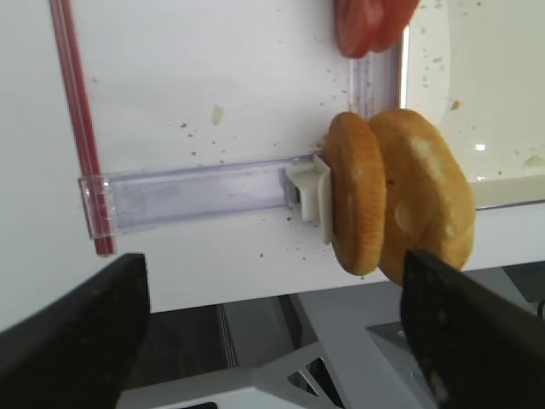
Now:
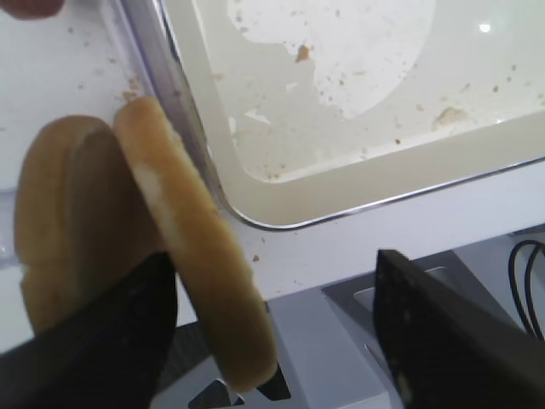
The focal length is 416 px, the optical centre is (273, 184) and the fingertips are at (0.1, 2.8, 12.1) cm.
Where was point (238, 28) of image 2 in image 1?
[422, 85]
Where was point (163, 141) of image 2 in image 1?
[430, 127]
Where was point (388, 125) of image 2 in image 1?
[496, 160]
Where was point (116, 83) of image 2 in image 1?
[341, 105]
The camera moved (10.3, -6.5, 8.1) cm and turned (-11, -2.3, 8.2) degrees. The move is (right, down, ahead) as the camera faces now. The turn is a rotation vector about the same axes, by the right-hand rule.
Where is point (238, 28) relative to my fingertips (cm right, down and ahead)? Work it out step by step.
Match in image 1: (422, 85)
Lens distortion: small
With the camera's turn undone = (422, 85) rotated by (11, 2.3, -8.2) degrees = (430, -31)
Shift in x = 430 - 238 = 192 px
Pixels from centre = 430 - 273 = 157 px
Depth = (focal length * move right - pixels from centre * move ahead) / shift = (416 * 10.3 - 157 * 8.1) / 192 = (4284.8 - 1271.7) / 192 = 3013.1 / 192 = 15.7 cm
Right of the camera = (x - centre x) * depth / focal length = (238 - 273) * 15.7 / 416 = -1.3 cm
Down from the camera = (y - centre y) * depth / focal length = (28 - 184) * 15.7 / 416 = -5.9 cm
From the fingertips = (right, down, depth) - fingertips = (-1.3, -5.9, 15.7) - (0.1, 2.8, 12.1) = (-1.4, -8.7, 3.6) cm
Between the fingers? no
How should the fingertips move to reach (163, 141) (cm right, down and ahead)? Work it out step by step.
Match in image 1: (430, 127)
Lens distortion: small
With the camera's turn undone = (430, 127) rotated by (11, 2.3, -8.2) degrees = (442, 16)
Shift in x = 442 - 163 = 279 px
Pixels from centre = 442 - 273 = 169 px
Depth = (focal length * move right - pixels from centre * move ahead) / shift = (416 * 10.3 - 169 * 8.1) / 279 = (4284.8 - 1368.9) / 279 = 2915.9 / 279 = 10.5 cm
Right of the camera = (x - centre x) * depth / focal length = (163 - 273) * 10.5 / 416 = -2.8 cm
Down from the camera = (y - centre y) * depth / focal length = (141 - 184) * 10.5 / 416 = -1.1 cm
From the fingertips = (right, down, depth) - fingertips = (-2.8, -1.1, 10.5) - (0.1, 2.8, 12.1) = (-2.9, -3.9, -1.6) cm
Between the fingers? no
